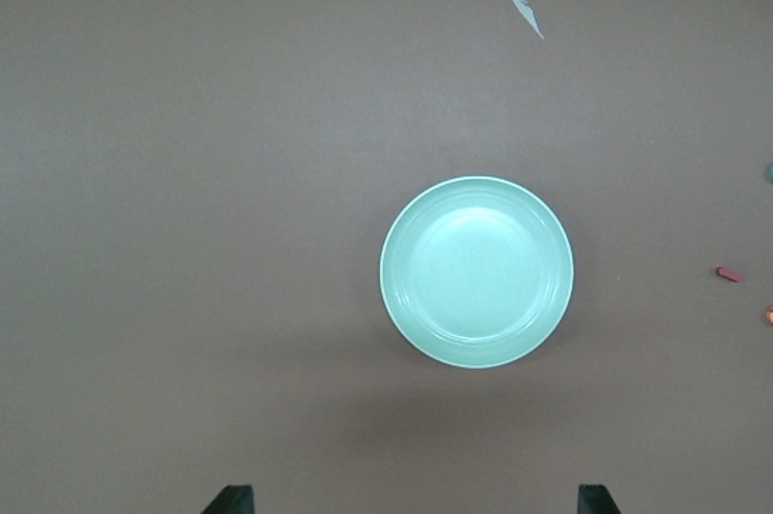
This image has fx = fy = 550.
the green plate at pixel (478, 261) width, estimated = 20 centimeters
